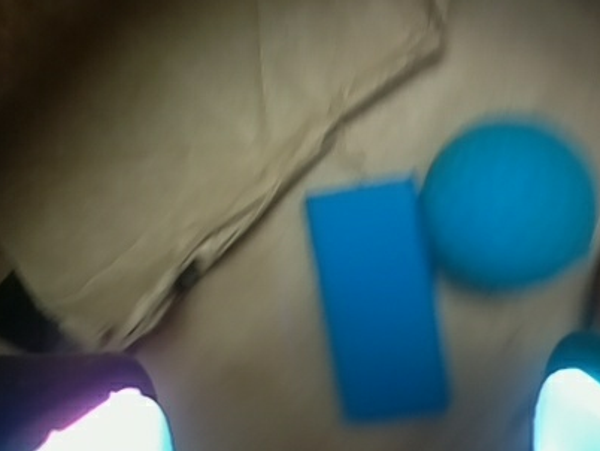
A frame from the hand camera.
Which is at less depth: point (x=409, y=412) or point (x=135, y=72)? point (x=409, y=412)
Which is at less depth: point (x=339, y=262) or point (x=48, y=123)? point (x=339, y=262)
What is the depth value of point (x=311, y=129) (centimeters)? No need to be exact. 13
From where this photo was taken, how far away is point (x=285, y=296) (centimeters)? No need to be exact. 14
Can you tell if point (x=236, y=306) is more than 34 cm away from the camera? nope
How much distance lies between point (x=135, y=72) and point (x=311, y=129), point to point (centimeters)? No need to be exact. 6
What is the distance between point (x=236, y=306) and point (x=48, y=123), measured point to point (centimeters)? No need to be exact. 8
